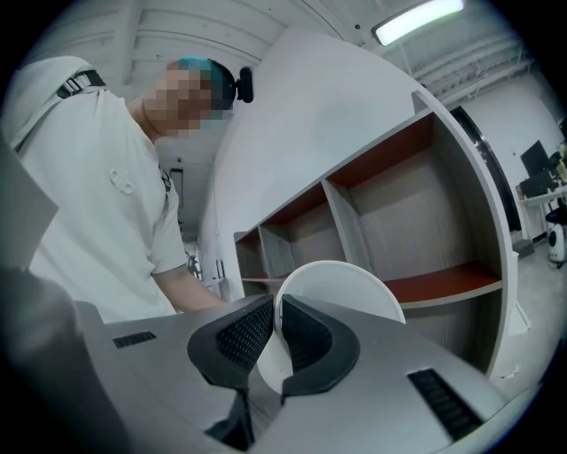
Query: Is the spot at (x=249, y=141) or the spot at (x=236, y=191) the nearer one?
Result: the spot at (x=249, y=141)
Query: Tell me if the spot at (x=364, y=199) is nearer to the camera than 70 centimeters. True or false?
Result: true
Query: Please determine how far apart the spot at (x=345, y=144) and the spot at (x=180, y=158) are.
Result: ~257.4 centimeters
